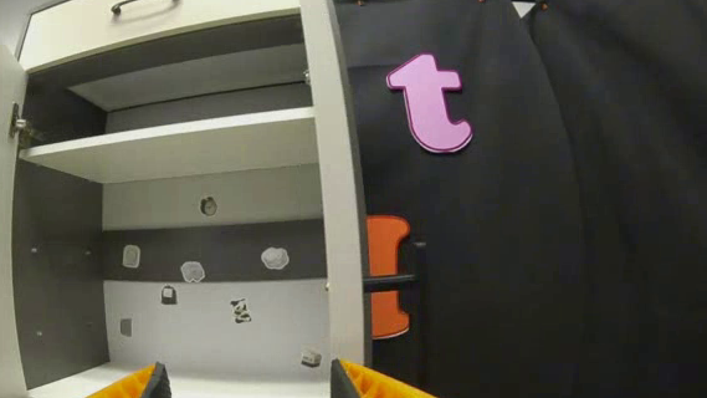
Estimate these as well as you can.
Going straight from the surface at [170, 270] to the shoe cabinet at [178, 274] covers 2.0 cm.
Looking through the camera, the shoe cabinet at [178, 274] is about 76.1 cm away.
Comparing the surface at [170, 270] with the surface at [561, 86], the nearer to the camera is the surface at [170, 270].
The actual distance between the surface at [584, 214] and the surface at [429, 284] is close to 47.2 cm.
